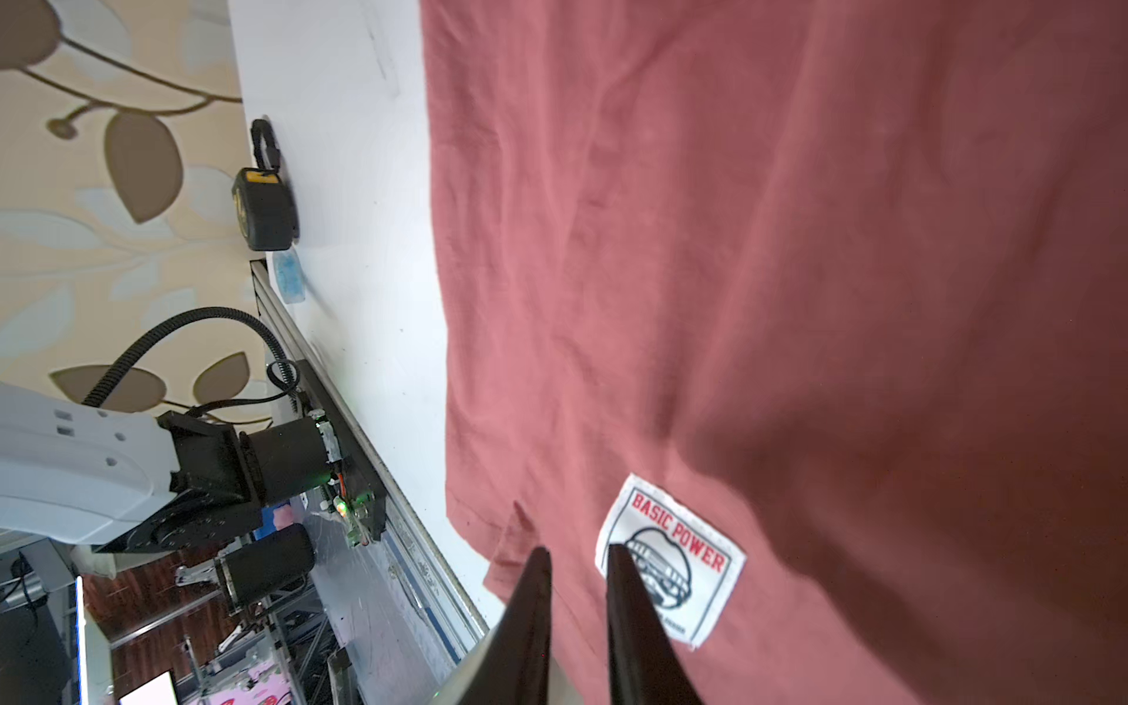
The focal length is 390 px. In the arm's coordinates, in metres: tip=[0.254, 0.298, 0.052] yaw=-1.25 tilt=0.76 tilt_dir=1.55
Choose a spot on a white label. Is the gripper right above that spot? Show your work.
White label: pixel (668, 559)
Going straight down, the gripper lands at: (653, 495)
Offset right in the picture ≈ 0.007 m
Offset up in the picture ≈ -0.017 m
Picture right, in the arm's axes = (cos(yaw), sin(yaw)) = (cos(-1.25), sin(-1.25)) = (0.315, -0.949)
Picture up, in the arm's axes = (-sin(yaw), cos(yaw)) = (0.949, 0.315)
Move = offset right · picture right + offset up · picture up = 0.007 · (0.315, -0.949) + (-0.017) · (0.949, 0.315) = (-0.014, -0.012) m
New position = tip + move = (0.254, 0.298) + (-0.014, -0.012) = (0.240, 0.286) m
Distance to move = √((-0.014)² + (-0.012)²) = 0.018 m
Lined up (within 0.02 m)? 0.018 < 0.02, so yes
